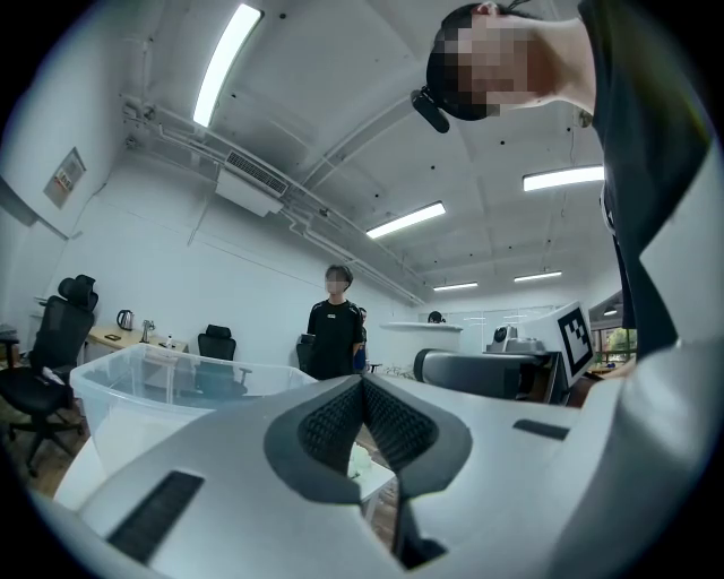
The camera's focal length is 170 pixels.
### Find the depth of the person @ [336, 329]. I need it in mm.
1347 mm.

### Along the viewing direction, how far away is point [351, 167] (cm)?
It's roughly 226.1 cm from the lens.

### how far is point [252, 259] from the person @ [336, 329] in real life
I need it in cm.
Roughly 197.5 cm.

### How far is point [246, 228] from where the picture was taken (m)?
About 2.301 m.

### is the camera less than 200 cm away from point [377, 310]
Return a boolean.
false

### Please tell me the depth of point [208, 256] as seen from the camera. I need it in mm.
About 1868 mm.

